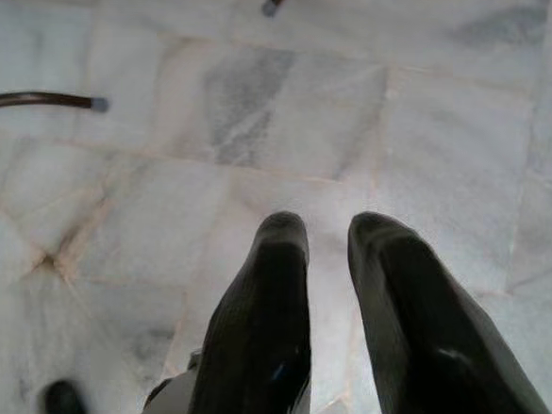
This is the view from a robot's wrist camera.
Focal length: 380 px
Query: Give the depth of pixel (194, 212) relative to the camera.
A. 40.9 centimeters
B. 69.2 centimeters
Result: B.
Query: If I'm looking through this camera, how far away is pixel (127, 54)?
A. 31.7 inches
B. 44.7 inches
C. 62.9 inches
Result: A.
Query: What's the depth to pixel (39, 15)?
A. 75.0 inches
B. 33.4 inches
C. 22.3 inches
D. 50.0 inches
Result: B.
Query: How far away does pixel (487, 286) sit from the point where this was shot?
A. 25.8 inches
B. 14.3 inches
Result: A.
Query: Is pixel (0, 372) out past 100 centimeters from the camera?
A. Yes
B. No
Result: B.
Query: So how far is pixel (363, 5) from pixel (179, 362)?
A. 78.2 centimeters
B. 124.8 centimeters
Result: A.
